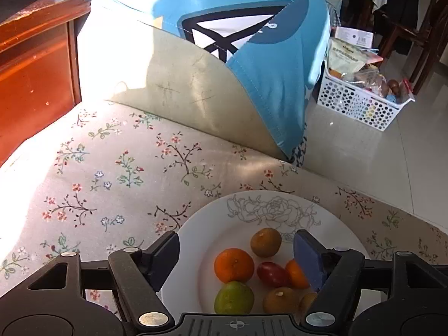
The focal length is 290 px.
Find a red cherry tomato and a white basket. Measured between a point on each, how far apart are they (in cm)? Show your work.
Red cherry tomato: at (270, 273), depth: about 22.4 cm
White basket: at (342, 97), depth: about 112.1 cm
Gap in the image plane: about 56.3 cm
Depth gap = 112.1 - 22.4 = 89.7 cm
Total distance = sqrt(gap in the image plane^2 + depth gap^2) = sqrt(56.3^2 + 89.7^2) = 105.9 cm
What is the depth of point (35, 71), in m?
0.265
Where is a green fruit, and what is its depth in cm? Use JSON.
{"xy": [236, 297], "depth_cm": 19.6}
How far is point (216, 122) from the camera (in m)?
0.347
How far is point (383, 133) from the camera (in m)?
1.172
